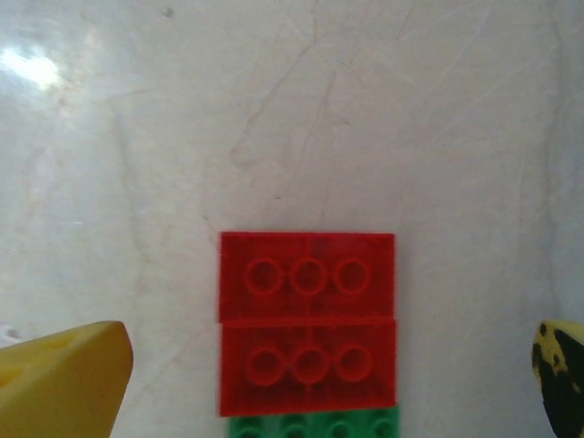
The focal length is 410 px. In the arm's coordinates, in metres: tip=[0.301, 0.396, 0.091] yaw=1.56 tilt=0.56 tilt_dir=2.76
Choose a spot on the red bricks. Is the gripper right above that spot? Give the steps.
Red bricks: pixel (306, 319)
Spot straight below the gripper: (298, 297)
Gap right in the image ≈ 0.002 m
Gap up in the image ≈ -0.007 m
Image right, in the arm's axes = (cos(yaw), sin(yaw)) = (cos(1.56), sin(1.56)) = (0.011, 1.000)
Image up, in the arm's axes = (-sin(yaw), cos(yaw)) = (-1.000, 0.011)
Move = gap right × image right + gap up × image up = 0.002 × (0.011, 1.000) + (-0.007) × (-1.000, 0.011) = (0.007, 0.002) m
Target = tip + move = (0.301, 0.396) + (0.007, 0.002) = (0.308, 0.398) m
Distance to move = √(0.007² + 0.002²) = 0.007 m
Lined up (within 0.02 m)? 0.007 < 0.02, so yes
